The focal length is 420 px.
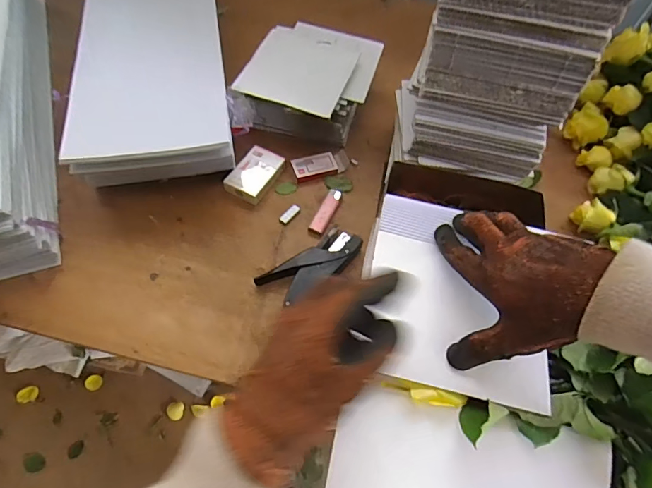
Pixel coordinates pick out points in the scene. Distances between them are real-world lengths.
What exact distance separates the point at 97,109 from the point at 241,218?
242 millimetres

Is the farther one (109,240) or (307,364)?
(109,240)

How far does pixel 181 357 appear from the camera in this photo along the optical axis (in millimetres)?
515

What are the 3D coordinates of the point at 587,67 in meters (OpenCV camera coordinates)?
(0.253, -0.171, 0.408)

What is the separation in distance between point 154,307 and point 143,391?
2.783ft

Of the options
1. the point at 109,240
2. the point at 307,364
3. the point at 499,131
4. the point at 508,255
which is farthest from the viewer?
the point at 109,240

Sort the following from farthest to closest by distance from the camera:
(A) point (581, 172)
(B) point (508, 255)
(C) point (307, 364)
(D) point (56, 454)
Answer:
(D) point (56, 454) → (A) point (581, 172) → (B) point (508, 255) → (C) point (307, 364)

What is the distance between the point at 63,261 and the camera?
1.860 feet

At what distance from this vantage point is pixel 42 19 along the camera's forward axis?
795mm

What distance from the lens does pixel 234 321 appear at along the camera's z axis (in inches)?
21.32

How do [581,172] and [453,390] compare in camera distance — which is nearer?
[453,390]

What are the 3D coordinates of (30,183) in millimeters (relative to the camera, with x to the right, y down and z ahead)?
(-389, -80, 554)

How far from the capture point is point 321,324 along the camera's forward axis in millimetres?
257

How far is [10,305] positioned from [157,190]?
240 millimetres

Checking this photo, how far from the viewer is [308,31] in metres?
0.733

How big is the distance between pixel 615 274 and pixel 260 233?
1.476 feet

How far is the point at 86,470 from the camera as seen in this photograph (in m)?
1.165

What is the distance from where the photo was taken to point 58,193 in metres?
0.626

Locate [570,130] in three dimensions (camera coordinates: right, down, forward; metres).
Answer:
(0.420, -0.195, 0.725)

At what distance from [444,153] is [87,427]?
1.254m

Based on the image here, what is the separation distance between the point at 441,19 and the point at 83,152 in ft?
1.484

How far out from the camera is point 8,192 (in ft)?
1.575

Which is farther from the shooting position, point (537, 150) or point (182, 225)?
point (182, 225)
